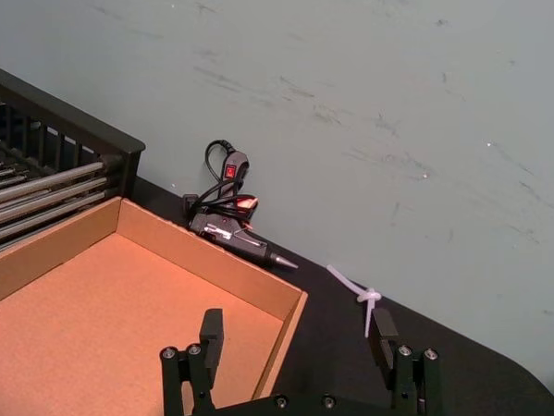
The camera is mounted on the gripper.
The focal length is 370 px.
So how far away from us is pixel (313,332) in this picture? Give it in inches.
About 13.4 inches.
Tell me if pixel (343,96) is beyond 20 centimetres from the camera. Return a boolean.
True
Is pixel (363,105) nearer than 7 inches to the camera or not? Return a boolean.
False
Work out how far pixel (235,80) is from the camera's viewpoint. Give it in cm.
About 39.5 centimetres.
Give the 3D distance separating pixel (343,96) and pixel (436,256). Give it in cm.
About 19.8 centimetres.
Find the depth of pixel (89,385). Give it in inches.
About 9.1 inches.
